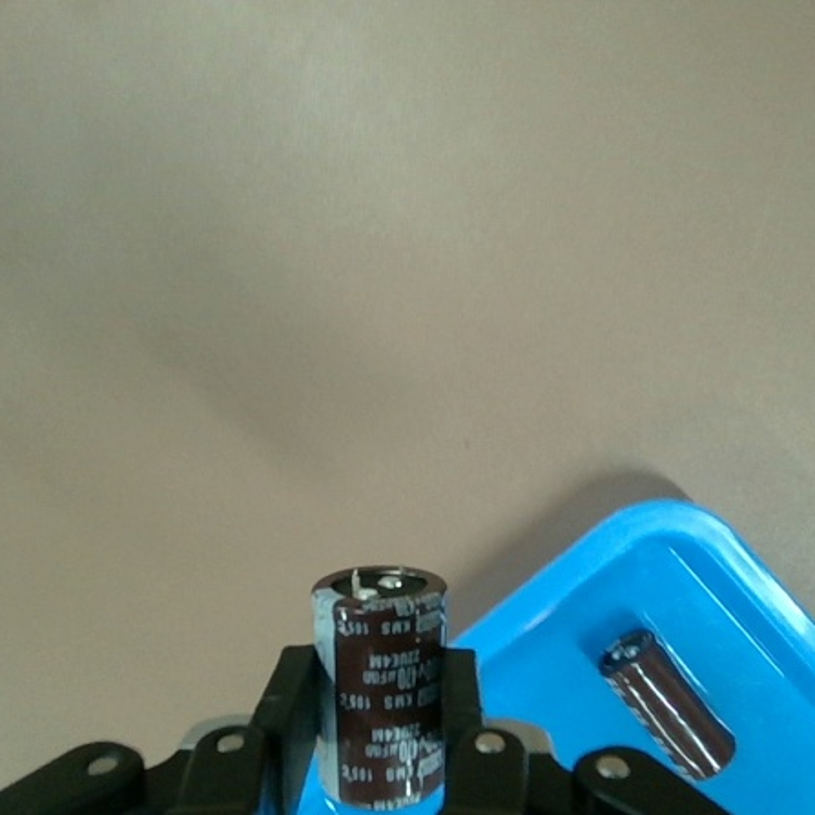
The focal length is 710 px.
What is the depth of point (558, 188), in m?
0.307
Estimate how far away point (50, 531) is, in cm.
36.6
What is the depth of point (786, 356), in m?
0.301
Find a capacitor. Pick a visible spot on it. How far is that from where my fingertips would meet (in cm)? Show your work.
Where the fingertips would meet: pixel (377, 712), depth ~ 16.4 cm
Capacitor: pixel (381, 629), depth ~ 14.4 cm
Ahead = object depth - fingertip depth = 14.4 - 16.4 = -2.0 cm
Right of the fingertips ~ 0.2 cm
Down from the fingertips ~ -2.5 cm
Distance = sqrt(ahead**2 + right**2 + down**2) = sqrt((-2.0)**2 + 0.2**2 + (-2.5)**2) = 3.2 cm
